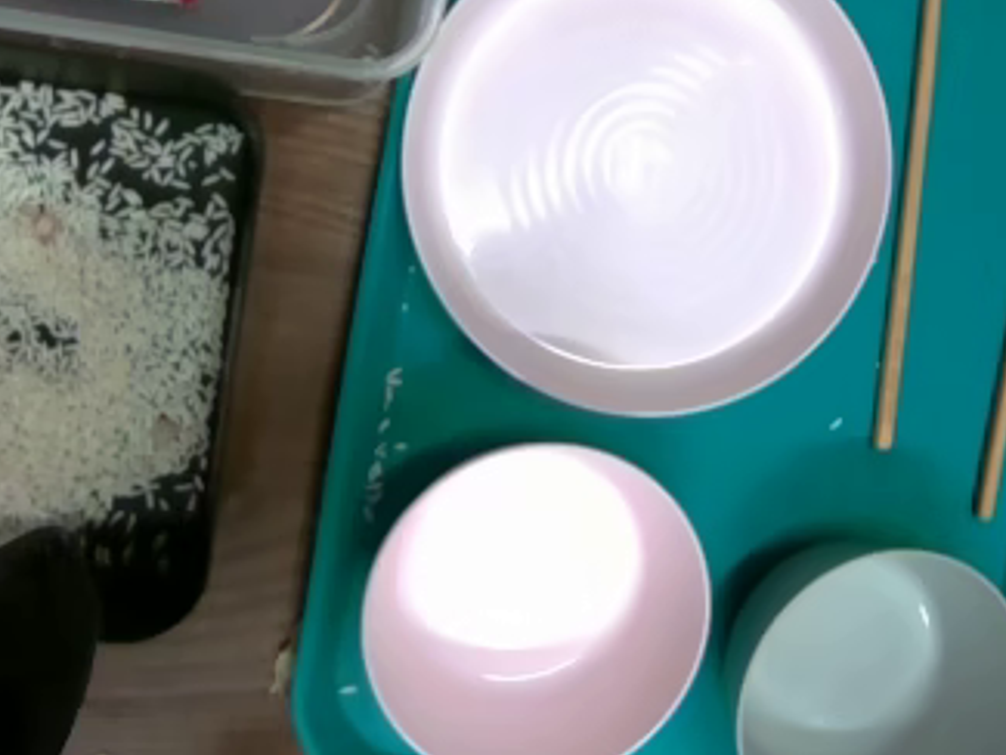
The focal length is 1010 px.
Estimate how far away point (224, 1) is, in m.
0.355
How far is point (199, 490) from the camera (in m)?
0.357
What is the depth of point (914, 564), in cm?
39.2
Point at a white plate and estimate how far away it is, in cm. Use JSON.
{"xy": [648, 131], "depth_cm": 38.6}
